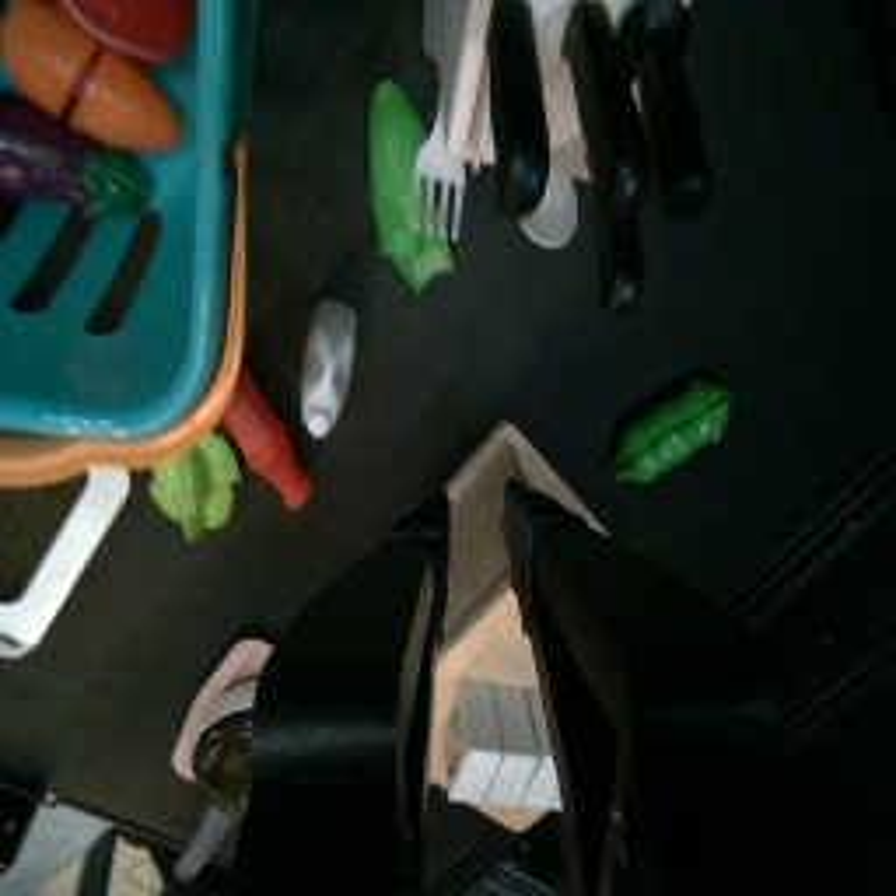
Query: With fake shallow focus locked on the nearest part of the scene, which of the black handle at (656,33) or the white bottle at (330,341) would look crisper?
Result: the black handle
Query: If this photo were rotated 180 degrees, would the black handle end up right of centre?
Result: no
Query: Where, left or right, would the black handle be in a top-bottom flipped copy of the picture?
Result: right
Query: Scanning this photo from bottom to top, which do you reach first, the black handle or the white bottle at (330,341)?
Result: the white bottle
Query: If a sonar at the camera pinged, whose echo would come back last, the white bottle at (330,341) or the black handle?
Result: the white bottle
